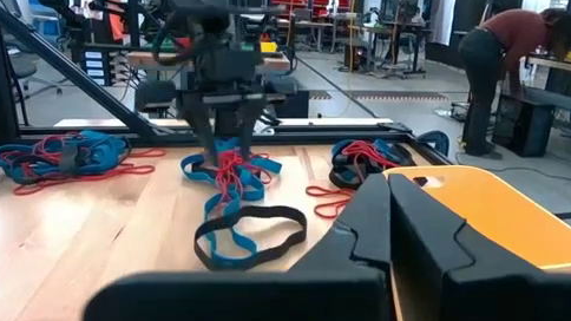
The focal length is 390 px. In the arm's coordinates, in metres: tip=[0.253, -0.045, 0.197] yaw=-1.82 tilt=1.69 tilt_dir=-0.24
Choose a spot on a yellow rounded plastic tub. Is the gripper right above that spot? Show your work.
Yellow rounded plastic tub: at (499, 210)
Going straight down, the gripper lands: below the image
Offset right in the image ≈ 0.181 m
Offset up in the image ≈ 0.310 m
Image right, in the arm's axes = (cos(yaw), sin(yaw)) = (cos(-1.82), sin(-1.82)) = (-0.247, -0.969)
Image up, in the arm's axes = (-sin(yaw), cos(yaw)) = (0.969, -0.247)
Move = offset right · image right + offset up · image up = 0.181 · (-0.247, -0.969) + 0.310 · (0.969, -0.247) = (0.256, -0.252) m
Target = tip + move = (0.253, -0.045) + (0.256, -0.252) = (0.509, -0.297) m
Distance to move = √(0.256² + (-0.252)²) = 0.359 m
Lined up (within 0.02 m)? 0.359 ≥ 0.02, so no
